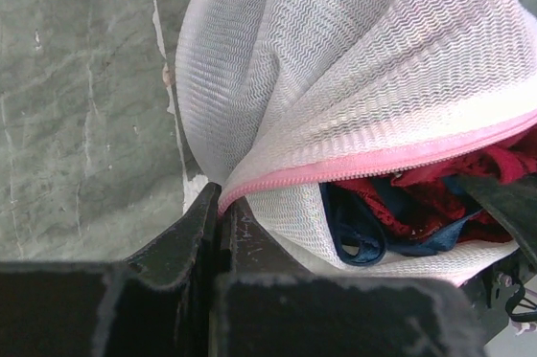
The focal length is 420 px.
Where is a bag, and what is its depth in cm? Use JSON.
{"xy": [369, 68], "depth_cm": 11.4}
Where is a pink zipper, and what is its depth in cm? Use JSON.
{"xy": [371, 164], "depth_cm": 10.7}
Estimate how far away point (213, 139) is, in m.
0.151
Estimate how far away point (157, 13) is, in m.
0.178
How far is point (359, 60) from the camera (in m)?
0.116
